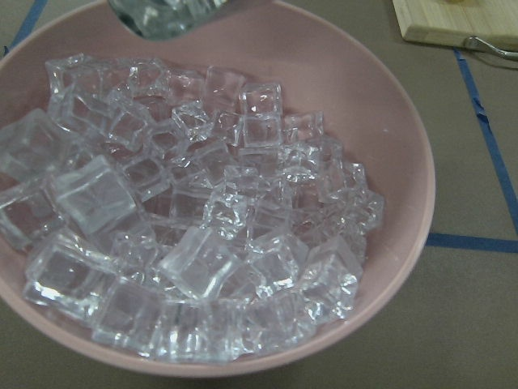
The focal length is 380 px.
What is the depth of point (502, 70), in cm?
37.0
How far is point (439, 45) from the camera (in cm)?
37.7
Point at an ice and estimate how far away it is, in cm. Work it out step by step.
Position in the image: (70, 275)
Edges: (31, 255), (103, 294)
Size in the image = sqrt((103 - 31)^2 + (294 - 255)^2) = 82 px
True size: about 3.1 cm
Depth = focal length * true size / size in the image = 380 * 3.1 / 82 = 14.4 cm
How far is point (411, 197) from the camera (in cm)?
18.0
